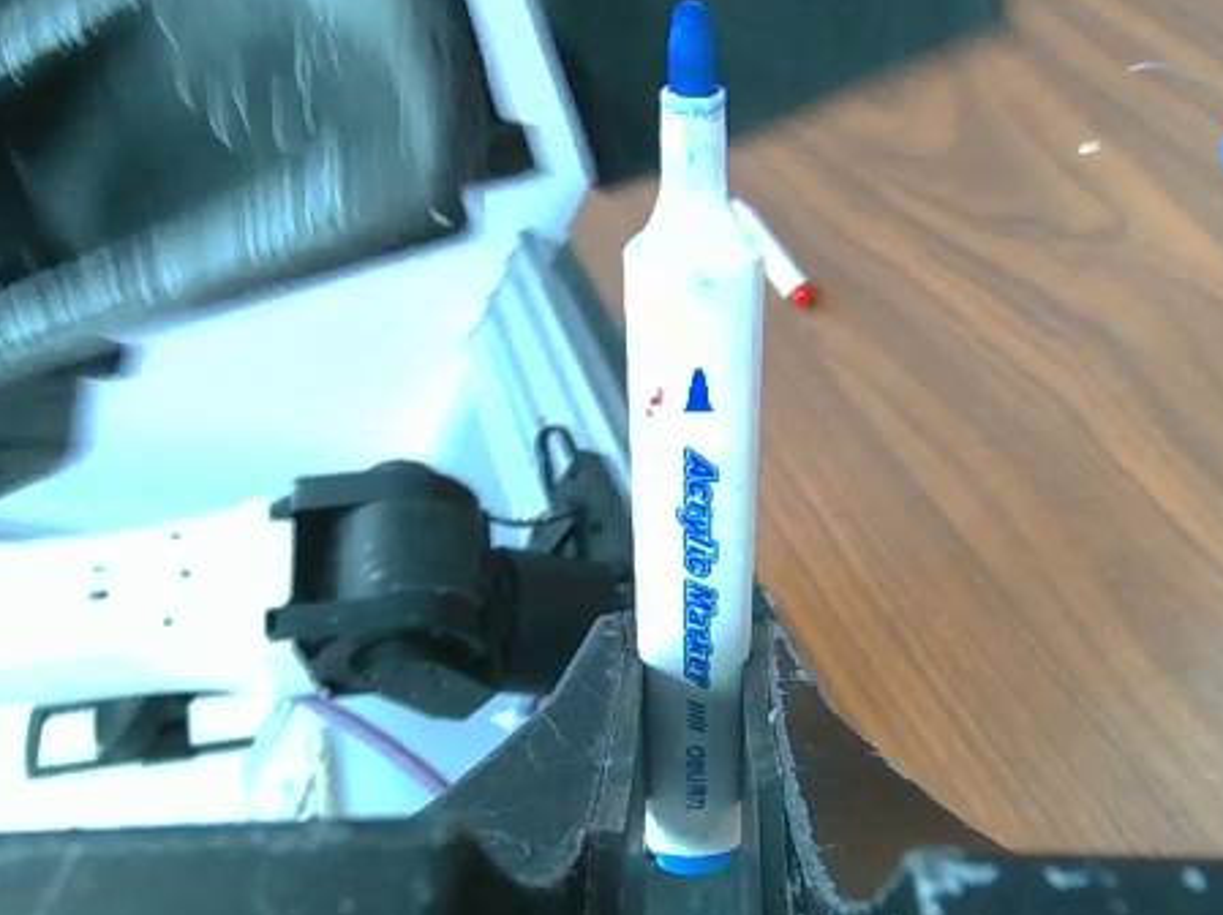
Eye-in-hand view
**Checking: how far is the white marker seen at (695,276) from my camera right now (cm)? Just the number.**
9.3

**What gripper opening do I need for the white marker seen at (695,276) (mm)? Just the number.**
13

